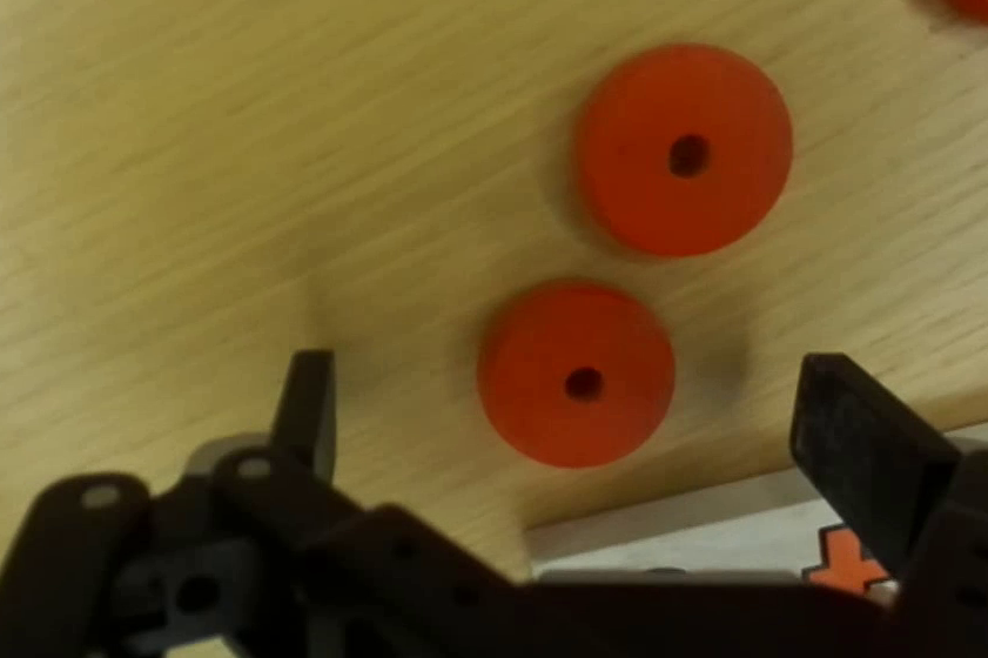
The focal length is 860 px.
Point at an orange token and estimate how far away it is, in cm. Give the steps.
Pixel: (577, 423)
Edges: (477, 373), (674, 373)
Apparent size = 674 − 477 = 197 px
Real size ≈ 3.6 cm
Distance = focal length × real size / apparent size = 860 × 3.6 / 197 = 15.7 cm
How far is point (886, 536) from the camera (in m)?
0.13
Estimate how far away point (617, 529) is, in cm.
17.5
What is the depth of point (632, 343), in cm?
15.7
